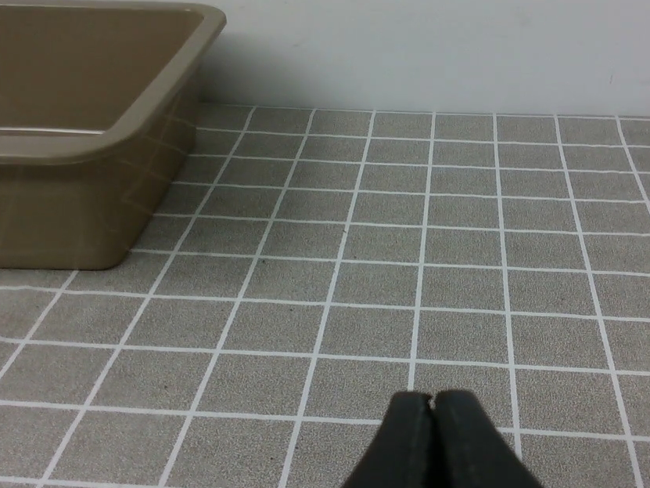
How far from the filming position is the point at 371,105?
57.6 cm

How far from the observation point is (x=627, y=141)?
1.664 ft

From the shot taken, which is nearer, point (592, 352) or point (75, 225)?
point (592, 352)

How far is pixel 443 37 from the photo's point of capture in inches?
20.81

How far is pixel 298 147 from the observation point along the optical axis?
534 millimetres

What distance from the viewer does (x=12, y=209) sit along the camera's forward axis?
0.382 m

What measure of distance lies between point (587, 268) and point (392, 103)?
241mm

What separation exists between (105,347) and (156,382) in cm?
4.0

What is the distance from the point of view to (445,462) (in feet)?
0.306

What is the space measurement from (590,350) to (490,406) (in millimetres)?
64

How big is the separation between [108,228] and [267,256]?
0.087 metres

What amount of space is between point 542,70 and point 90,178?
1.118ft

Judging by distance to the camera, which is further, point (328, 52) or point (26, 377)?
point (328, 52)

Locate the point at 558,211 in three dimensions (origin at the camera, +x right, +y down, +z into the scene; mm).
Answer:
(148, -21, 439)

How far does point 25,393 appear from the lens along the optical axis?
0.347 m

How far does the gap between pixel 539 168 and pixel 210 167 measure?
0.232m

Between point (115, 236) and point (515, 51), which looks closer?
point (115, 236)

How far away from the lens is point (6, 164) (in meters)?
0.354

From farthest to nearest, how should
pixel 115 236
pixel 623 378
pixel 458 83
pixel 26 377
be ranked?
pixel 458 83 → pixel 115 236 → pixel 26 377 → pixel 623 378

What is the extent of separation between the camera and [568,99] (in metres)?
0.543

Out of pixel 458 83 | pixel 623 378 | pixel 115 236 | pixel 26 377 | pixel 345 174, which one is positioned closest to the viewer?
pixel 623 378

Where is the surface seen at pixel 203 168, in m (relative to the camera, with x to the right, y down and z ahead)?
(-0.084, -0.053, 0.514)

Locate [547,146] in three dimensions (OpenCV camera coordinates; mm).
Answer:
(163, -72, 508)
